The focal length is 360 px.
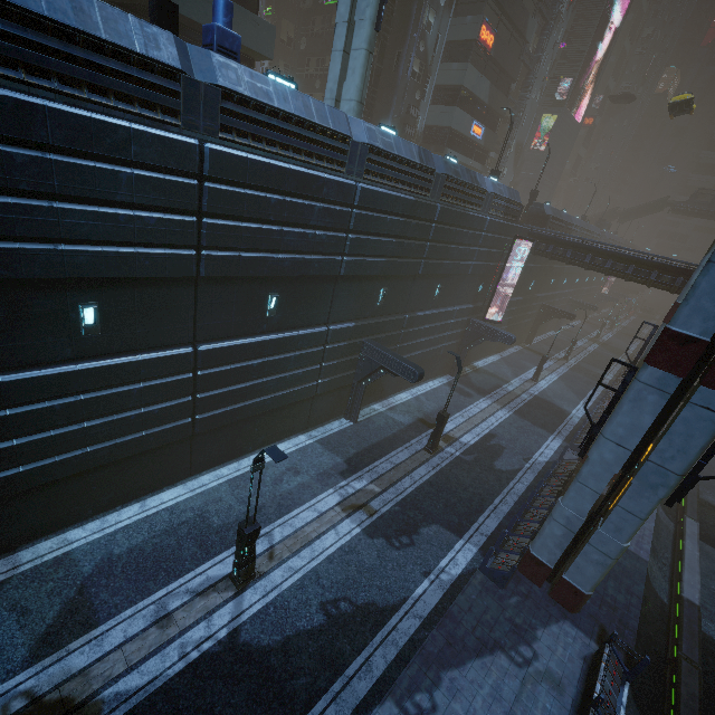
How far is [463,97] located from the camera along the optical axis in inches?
1206

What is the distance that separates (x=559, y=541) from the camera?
1248 centimetres

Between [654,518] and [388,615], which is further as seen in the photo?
[654,518]

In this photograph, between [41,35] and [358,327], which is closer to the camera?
[41,35]

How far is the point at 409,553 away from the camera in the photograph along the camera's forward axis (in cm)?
1347

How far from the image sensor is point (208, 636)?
32.2 ft

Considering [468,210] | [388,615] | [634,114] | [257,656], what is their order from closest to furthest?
1. [257,656]
2. [388,615]
3. [468,210]
4. [634,114]

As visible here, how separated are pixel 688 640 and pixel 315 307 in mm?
18902

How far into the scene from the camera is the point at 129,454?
11734mm

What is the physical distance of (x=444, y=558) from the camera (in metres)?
13.6

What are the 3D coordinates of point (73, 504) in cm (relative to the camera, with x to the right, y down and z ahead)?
(-903, 466, 1135)

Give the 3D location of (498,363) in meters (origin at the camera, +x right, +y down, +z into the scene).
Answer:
(13.39, 0.58, 33.88)

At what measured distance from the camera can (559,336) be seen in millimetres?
48156

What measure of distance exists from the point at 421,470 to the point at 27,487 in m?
14.8

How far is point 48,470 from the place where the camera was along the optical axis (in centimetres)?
1016

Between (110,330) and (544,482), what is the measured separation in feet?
61.6

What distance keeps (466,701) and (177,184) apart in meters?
15.9

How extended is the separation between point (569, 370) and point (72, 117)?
40647 millimetres

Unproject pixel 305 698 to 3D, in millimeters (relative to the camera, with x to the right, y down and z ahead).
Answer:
(-1318, 8659, 9070)

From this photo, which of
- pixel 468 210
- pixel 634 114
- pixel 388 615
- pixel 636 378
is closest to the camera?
pixel 636 378

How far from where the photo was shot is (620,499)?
36.2 ft

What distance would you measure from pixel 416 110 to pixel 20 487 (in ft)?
108

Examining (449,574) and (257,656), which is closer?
(257,656)
